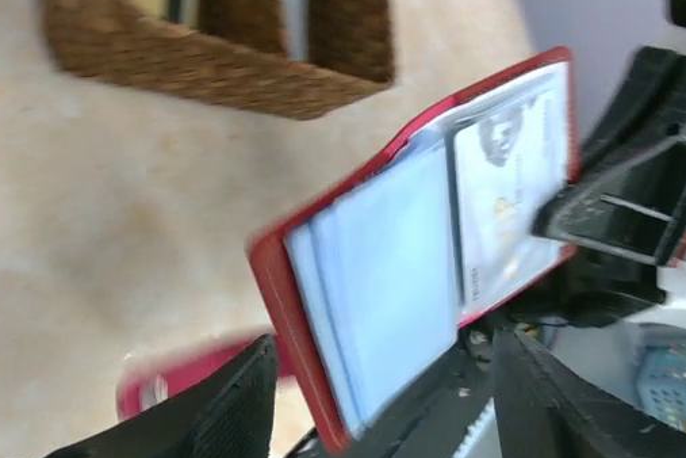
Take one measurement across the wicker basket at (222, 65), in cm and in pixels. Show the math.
True size ≈ 20.5 cm
Edges: (43, 31), (390, 31)
Size in pixels = 390 - 43 = 347 px
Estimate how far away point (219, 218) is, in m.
0.366
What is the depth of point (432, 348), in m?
0.243
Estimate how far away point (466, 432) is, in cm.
52.4
